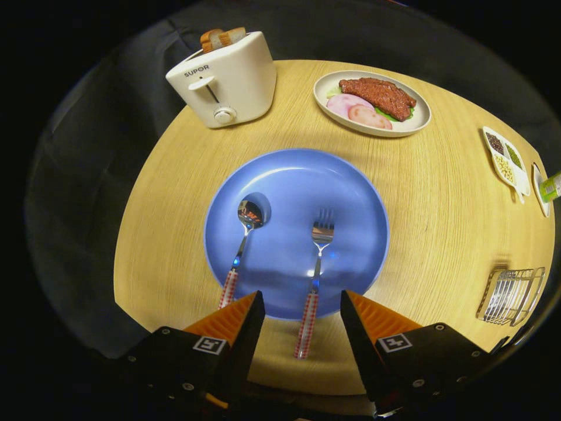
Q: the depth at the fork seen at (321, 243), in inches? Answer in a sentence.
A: From the viewpoint of this photo, the fork seen at (321, 243) is 8.1 in away.
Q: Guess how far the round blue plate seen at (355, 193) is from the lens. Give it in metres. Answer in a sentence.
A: The camera is separated from the round blue plate seen at (355, 193) by 0.210 m.
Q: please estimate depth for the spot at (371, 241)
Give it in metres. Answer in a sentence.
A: The camera is separated from the spot at (371, 241) by 0.186 m.
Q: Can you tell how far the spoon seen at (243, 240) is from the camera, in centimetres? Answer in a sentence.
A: The spoon seen at (243, 240) has a depth from the camera of 22.2 cm.
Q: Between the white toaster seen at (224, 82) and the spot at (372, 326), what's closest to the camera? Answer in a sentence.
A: Comparing the white toaster seen at (224, 82) with the spot at (372, 326), the nearer to the camera is the spot at (372, 326).
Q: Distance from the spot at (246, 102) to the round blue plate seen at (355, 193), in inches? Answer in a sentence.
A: The spot at (246, 102) lies at a distance from the round blue plate seen at (355, 193) of about 8.6 in.
